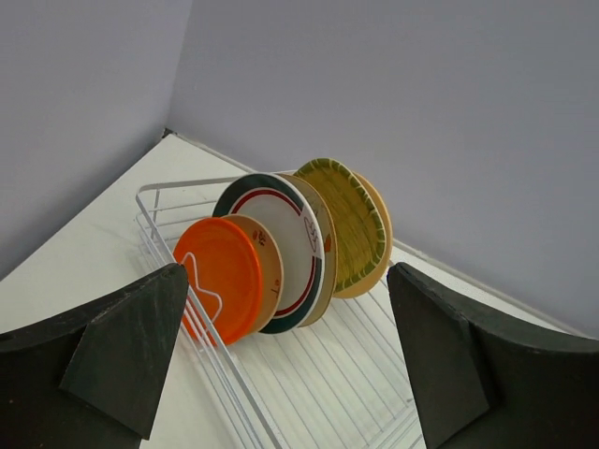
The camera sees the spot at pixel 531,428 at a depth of 2.5 inches.
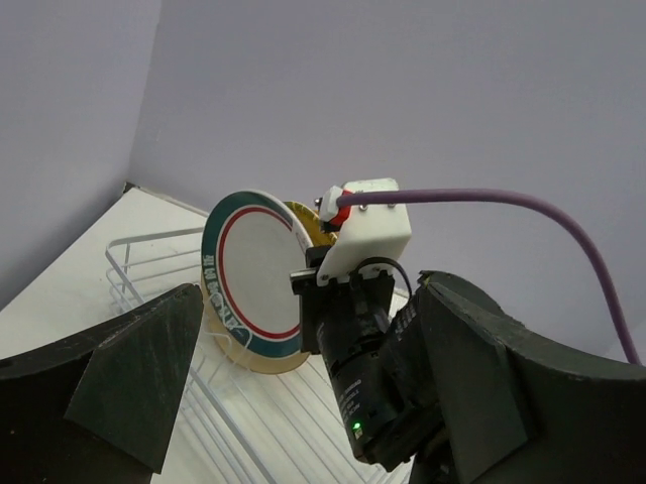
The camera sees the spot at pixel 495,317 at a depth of 4.1 inches.
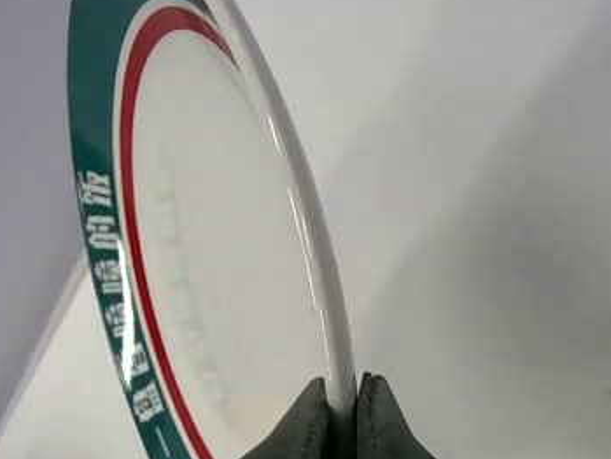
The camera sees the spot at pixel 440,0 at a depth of 16.4 inches.
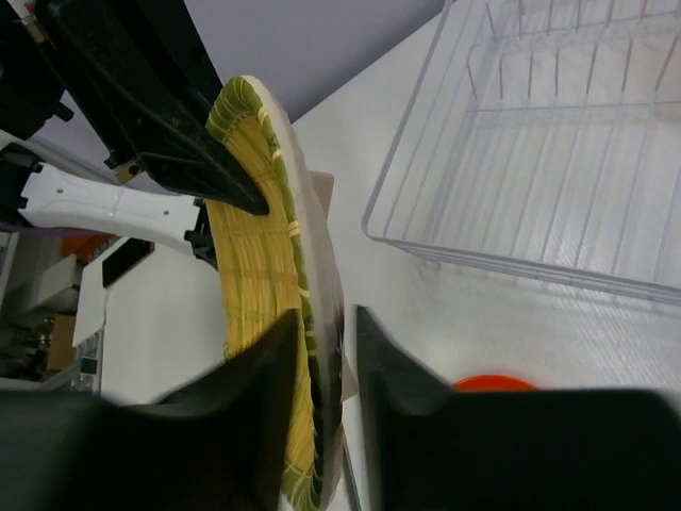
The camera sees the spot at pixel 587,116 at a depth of 17.5 inches.
